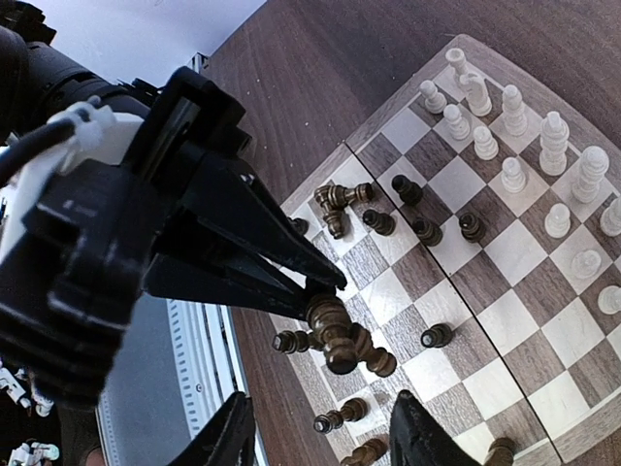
Is the point at column 297, row 21 at a shallower depth than the point at column 459, row 57?
A) Yes
B) No
Answer:
B) No
Quick check: how far is the point at column 64, row 142 from the point at column 459, row 57?
A) 228 mm
B) 750 mm
C) 126 mm
D) 413 mm
Answer:
A) 228 mm
Checking: how far is the point at column 434, row 382 from my camera right now?
A) 358 mm
B) 96 mm
C) 185 mm
Answer:
C) 185 mm
Say the depth of the point at column 258, row 140.
A) 845 mm
B) 1850 mm
C) 386 mm
D) 4050 mm
Answer:
C) 386 mm
Depth order question: does the point at column 179, row 432 come after the point at column 236, row 38 going away from the camera?
A) Yes
B) No
Answer:
B) No
For this image, determine the depth of the point at column 64, row 142.
A) 50 mm
B) 152 mm
C) 87 mm
D) 29 mm
Answer:
A) 50 mm
